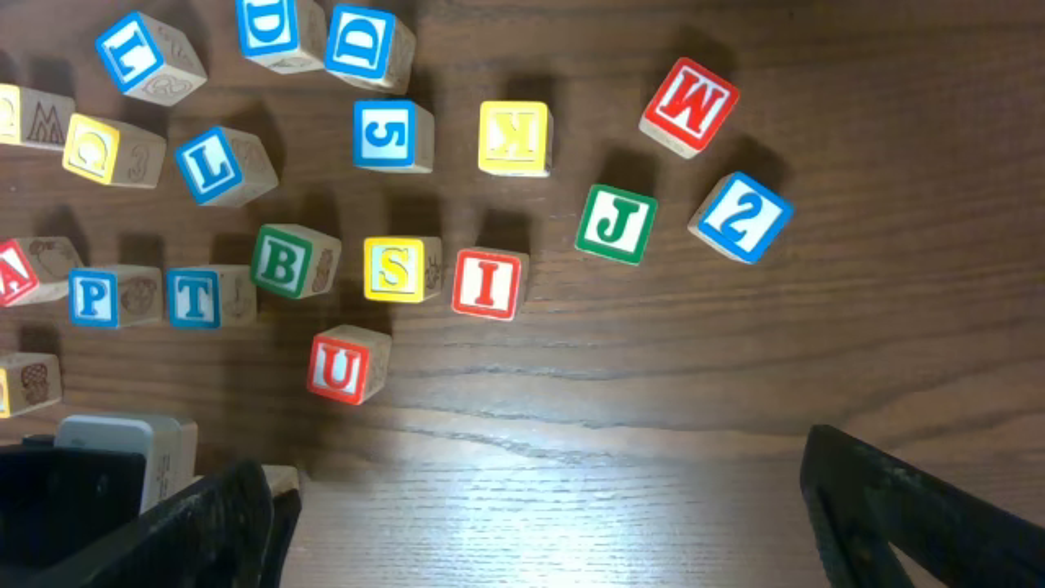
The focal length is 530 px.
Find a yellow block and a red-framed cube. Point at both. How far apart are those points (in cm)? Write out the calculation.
Yellow block: pixel (92, 141), depth ~ 27.0 cm
Red-framed cube: pixel (492, 271), depth ~ 24.5 cm
Gap in the image plane ~ 21.8 cm
Depth gap = 27.0 - 24.5 = 2.5 cm
Total distance = sqrt(gap in the image plane**2 + depth gap**2) = sqrt(21.8**2 + 2.5**2) = 21.9 cm
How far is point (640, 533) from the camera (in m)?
0.280
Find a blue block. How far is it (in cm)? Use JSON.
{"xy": [128, 49], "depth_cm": 26.1}
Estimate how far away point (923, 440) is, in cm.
25.2
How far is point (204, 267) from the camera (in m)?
0.280
